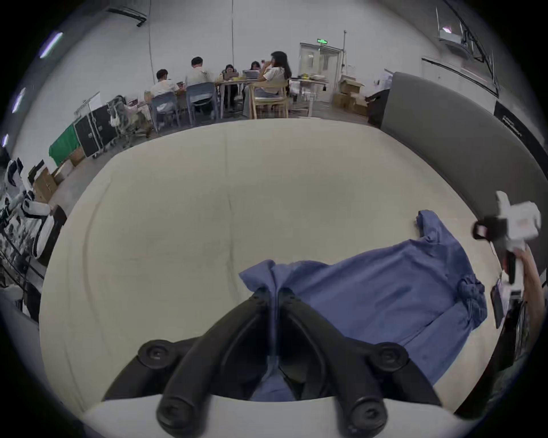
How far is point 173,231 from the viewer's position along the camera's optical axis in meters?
0.313

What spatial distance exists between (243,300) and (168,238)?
0.689ft

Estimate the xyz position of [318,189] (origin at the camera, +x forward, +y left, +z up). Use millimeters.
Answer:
(412, -117, 81)

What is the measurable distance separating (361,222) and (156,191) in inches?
22.26

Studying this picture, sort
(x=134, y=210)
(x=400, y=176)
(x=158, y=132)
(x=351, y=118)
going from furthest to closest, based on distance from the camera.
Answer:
(x=351, y=118) → (x=158, y=132) → (x=400, y=176) → (x=134, y=210)

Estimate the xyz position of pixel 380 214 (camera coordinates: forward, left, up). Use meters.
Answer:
(0.357, -0.271, 0.013)

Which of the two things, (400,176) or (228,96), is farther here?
(228,96)

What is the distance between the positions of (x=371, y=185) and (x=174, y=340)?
601 millimetres

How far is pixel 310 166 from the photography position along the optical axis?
48.7cm

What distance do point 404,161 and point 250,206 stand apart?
0.772 metres

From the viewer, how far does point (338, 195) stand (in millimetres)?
398

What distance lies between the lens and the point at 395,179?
1.565ft

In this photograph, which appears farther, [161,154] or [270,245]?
[161,154]

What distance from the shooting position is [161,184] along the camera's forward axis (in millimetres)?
425

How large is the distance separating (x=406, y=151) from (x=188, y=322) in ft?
3.963

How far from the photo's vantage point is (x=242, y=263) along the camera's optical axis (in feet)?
0.894

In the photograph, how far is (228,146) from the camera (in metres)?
0.582

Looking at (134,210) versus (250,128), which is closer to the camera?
(134,210)

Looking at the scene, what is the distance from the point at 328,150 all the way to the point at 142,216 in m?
0.669

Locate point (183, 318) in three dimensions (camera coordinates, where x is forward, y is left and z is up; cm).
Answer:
(20.1, 14.3, -15.6)

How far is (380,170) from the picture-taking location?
509mm

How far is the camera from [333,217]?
13.66 inches

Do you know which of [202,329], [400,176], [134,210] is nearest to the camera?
[202,329]
